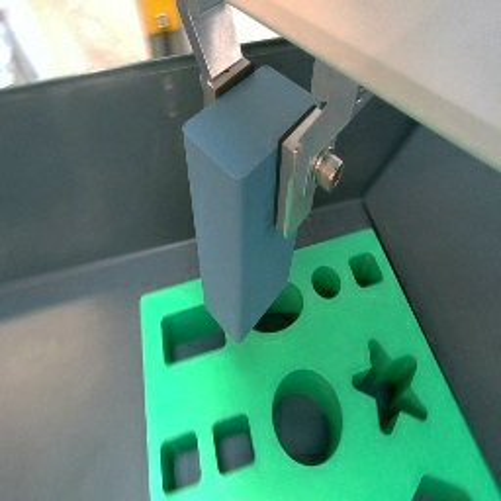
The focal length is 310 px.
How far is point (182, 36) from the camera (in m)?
0.311
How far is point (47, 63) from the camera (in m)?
0.368
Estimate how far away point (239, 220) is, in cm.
11.8
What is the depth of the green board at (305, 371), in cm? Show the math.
True size ≈ 23.3 cm
Edges: (146, 379), (437, 365)
Apparent size = √((437 - 146)² + (379 - 365)²) = 291 px
Distance from the camera = focal length · true size / apparent size = 310 · 23.3 / 291 = 24.8 cm
